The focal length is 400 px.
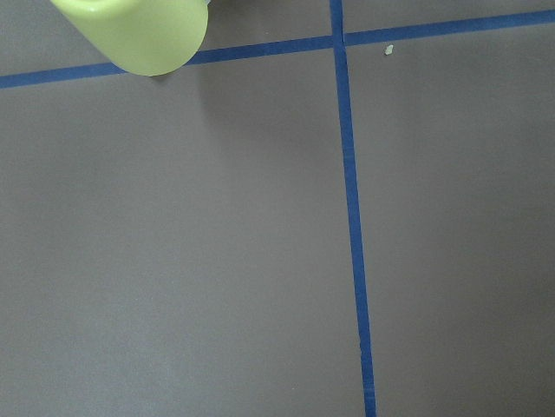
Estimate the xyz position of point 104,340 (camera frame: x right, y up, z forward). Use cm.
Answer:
(-15.5, -11.6, 36.1)

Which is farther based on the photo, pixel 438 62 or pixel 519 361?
pixel 519 361

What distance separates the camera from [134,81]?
33.2 centimetres

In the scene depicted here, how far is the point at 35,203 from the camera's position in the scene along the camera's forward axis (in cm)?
34.8

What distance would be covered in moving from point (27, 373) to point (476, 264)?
0.412m

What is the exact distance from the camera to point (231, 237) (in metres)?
0.346

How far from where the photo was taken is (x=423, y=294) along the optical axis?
347mm

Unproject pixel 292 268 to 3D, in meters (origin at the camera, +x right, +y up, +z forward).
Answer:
(0.013, -0.050, 0.348)

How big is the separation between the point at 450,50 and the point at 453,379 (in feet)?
0.914

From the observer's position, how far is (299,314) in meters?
0.352

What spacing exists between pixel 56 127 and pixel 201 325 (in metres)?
0.209

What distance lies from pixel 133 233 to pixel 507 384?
1.162 ft

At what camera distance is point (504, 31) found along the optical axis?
1.046ft

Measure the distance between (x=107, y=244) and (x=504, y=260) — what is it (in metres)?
0.340

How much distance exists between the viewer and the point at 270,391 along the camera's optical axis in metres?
0.362

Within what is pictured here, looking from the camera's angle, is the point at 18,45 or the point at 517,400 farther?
the point at 517,400

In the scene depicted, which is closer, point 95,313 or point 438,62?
point 438,62

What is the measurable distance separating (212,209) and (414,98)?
19.0 centimetres

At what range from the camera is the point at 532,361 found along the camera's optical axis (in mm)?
351

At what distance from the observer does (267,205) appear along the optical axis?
342 mm

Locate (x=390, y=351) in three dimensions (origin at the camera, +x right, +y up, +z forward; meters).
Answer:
(0.099, -0.123, 0.354)
